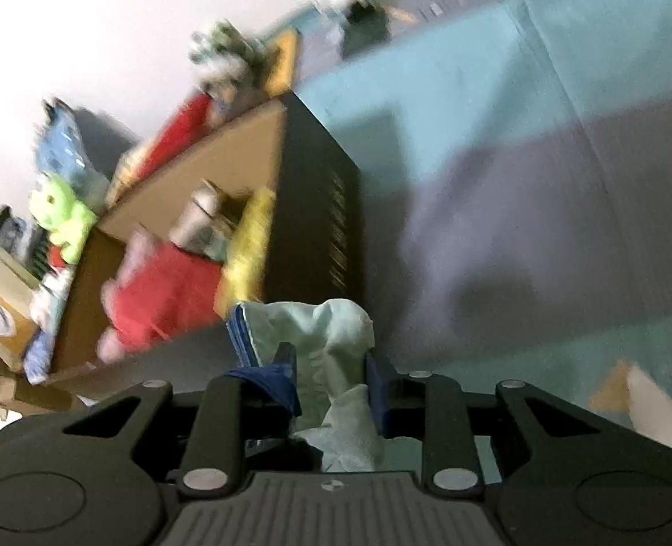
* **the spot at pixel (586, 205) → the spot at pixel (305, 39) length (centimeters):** 54.0
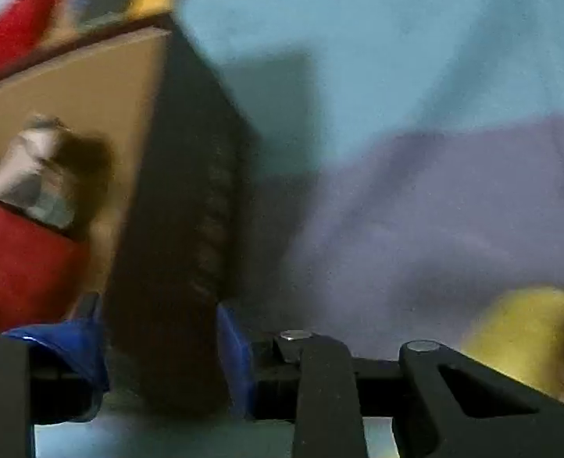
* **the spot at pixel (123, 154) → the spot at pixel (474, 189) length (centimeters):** 25.7
